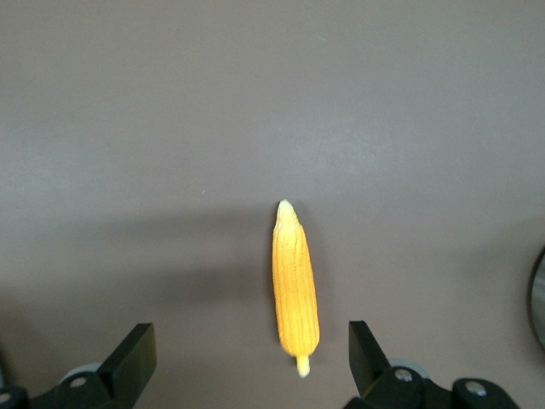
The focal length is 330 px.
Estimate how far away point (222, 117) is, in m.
0.39
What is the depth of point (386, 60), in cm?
38.2
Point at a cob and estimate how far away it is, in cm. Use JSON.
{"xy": [294, 286], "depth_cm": 36.7}
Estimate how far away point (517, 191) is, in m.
0.39
